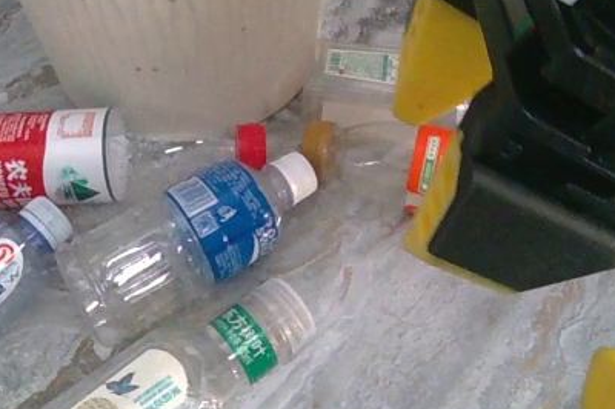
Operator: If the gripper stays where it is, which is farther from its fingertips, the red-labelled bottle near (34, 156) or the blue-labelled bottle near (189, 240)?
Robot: red-labelled bottle
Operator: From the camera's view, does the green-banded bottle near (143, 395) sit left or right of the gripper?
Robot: left
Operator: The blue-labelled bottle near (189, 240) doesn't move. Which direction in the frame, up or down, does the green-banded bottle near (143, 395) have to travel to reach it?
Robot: up
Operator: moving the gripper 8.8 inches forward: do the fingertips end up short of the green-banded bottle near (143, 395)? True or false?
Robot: false
